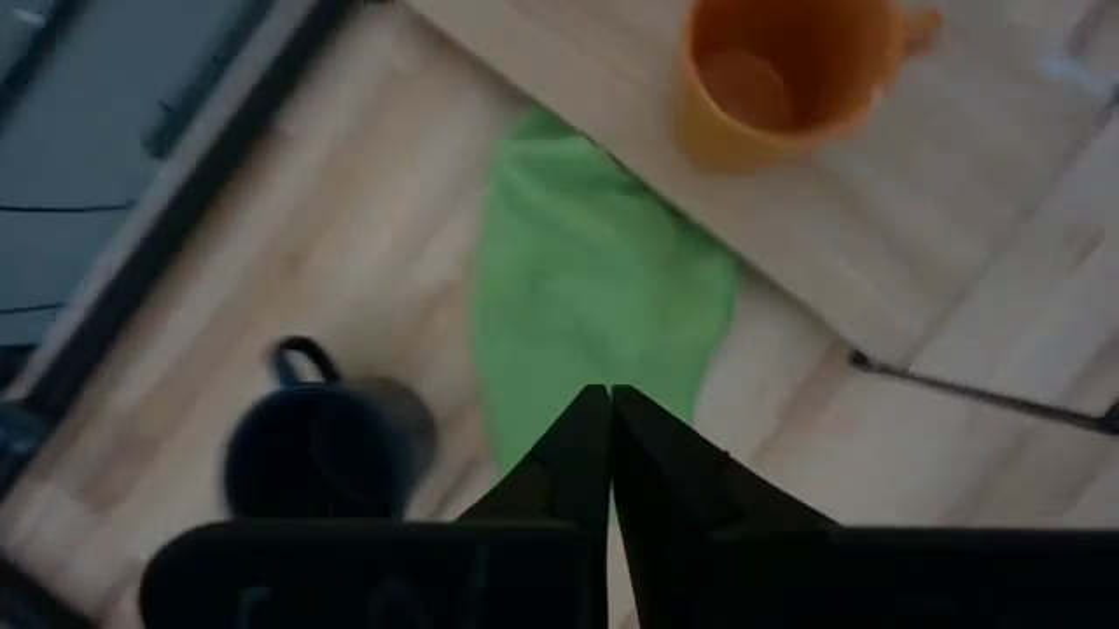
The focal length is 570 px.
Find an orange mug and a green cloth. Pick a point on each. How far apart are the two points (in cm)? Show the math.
Orange mug: pixel (791, 60), depth ≈ 31.7 cm
Green cloth: pixel (607, 282), depth ≈ 34.3 cm
Gap in the image plane ≈ 16.0 cm
Depth gap = 34.3 - 31.7 = 2.6 cm
Total distance = √(gap in the image plane² + depth gap²) = √(16.0² + 2.6²) = 16.2 cm
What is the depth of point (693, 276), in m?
0.357
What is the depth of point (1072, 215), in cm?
37.6
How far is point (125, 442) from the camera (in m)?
0.390
